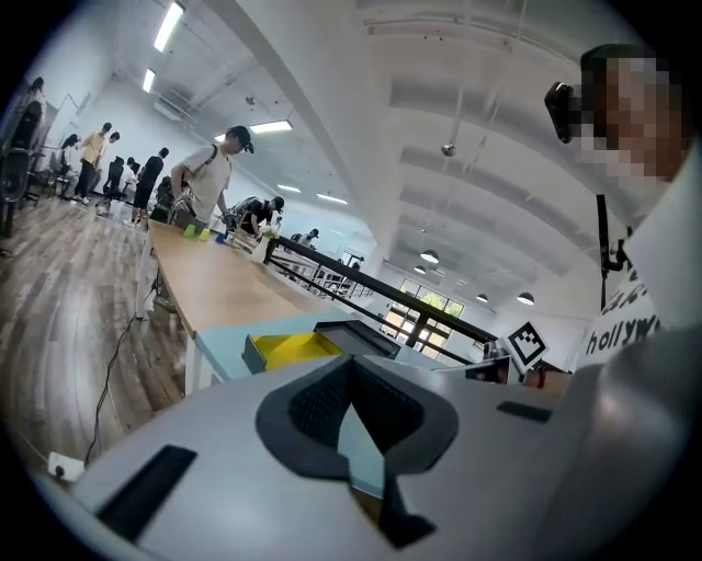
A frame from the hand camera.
Operator: Tell me how far into the scene the surface at (270, 299) sits, measured from the camera.
Robot: 0.64 metres, roughly.
Operator: Tell me how far into the scene the surface at (381, 142) sits, measured from the camera.
Robot: 2.21 metres, roughly.
Operator: Tell me how far into the scene the surface at (362, 185) sits, measured from the camera.
Robot: 2.47 metres, roughly.
Operator: Tell me how far into the scene the surface at (325, 213) sits, measured from the camera.
Robot: 5.54 metres, roughly.
Operator: Tell me how far into the scene the surface at (422, 216) sits, measured from the camera.
Robot: 4.61 metres, roughly.
Operator: Tell me how far into the scene the surface at (475, 218) sits, measured from the camera.
Robot: 3.66 metres, roughly.
Operator: Using depth, how far is the surface at (422, 216) from the surface at (475, 218)?
Robot: I get 1.51 metres.
